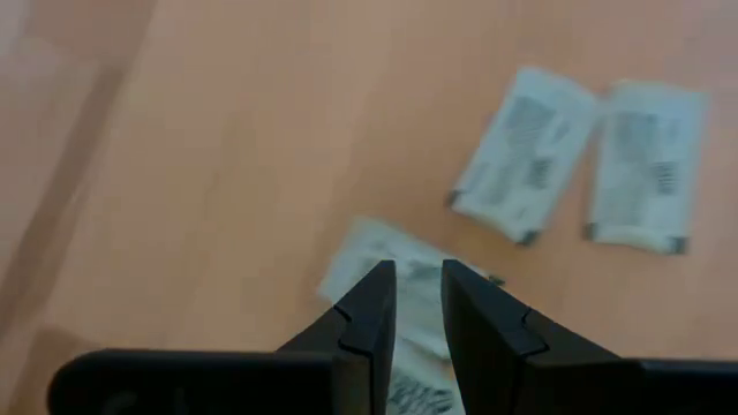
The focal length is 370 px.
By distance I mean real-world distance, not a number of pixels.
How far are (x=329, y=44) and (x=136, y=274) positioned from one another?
11.7 cm

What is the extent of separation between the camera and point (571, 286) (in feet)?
0.457

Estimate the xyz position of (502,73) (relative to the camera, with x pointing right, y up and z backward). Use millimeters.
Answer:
(50, 53, -143)

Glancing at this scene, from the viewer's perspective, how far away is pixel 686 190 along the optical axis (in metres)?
0.140

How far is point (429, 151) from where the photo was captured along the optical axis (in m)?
0.143

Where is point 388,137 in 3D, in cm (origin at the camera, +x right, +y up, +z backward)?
(0.6, 2.8, -14.3)

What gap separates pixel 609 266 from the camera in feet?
0.457

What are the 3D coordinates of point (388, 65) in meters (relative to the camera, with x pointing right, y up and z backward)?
(0.006, 0.057, -0.144)

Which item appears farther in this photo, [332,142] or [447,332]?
[332,142]

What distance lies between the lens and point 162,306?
5.60 inches

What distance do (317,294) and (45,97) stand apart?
0.134m

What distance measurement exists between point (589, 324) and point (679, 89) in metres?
0.097

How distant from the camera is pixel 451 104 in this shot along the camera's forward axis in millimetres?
143

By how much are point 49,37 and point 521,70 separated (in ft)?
0.616

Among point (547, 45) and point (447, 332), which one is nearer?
point (447, 332)

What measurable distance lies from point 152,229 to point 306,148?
0.222 feet

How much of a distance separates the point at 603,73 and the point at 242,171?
14.5 centimetres

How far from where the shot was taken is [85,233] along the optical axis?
0.144 metres

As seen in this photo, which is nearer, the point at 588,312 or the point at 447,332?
the point at 447,332

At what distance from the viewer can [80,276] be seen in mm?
144

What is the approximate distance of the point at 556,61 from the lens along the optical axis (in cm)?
14.3
